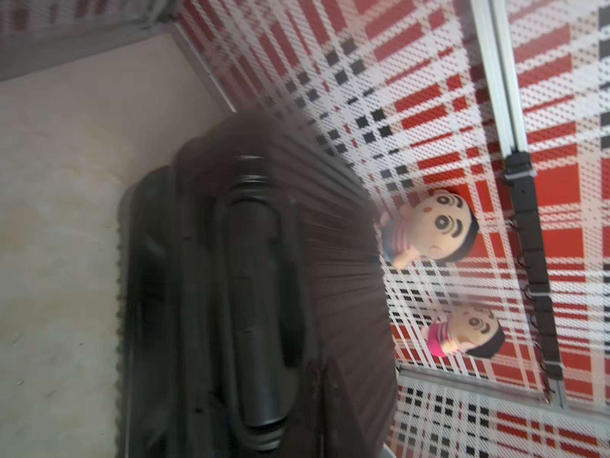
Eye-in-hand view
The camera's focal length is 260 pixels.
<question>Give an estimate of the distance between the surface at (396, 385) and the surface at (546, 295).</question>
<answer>32.6 cm</answer>
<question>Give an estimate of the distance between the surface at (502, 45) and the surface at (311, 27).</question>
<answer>26.2 cm</answer>
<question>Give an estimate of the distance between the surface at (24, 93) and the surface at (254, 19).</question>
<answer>32.6 cm</answer>
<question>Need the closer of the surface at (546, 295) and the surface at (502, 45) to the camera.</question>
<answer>the surface at (502, 45)</answer>
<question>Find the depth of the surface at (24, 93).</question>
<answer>33.7 cm</answer>
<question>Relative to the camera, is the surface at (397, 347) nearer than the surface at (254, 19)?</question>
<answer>no</answer>
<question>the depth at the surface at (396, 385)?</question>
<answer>43.2 cm</answer>
